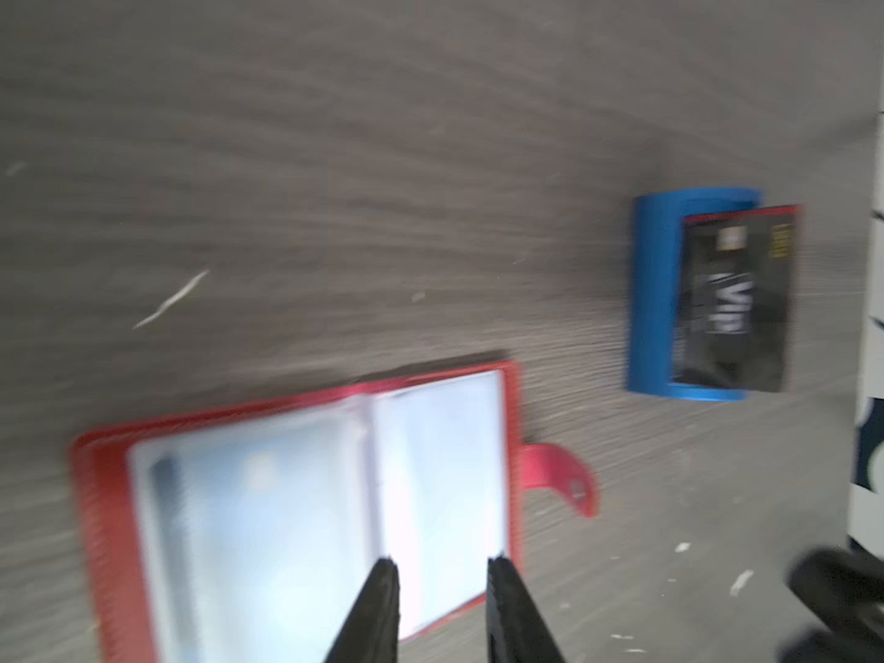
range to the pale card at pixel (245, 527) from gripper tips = 6.9 centimetres
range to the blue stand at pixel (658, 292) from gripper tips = 19.2 centimetres
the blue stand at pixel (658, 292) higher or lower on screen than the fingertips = higher
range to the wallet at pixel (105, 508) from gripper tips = 9.3 centimetres
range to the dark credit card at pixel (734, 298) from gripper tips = 20.5 centimetres
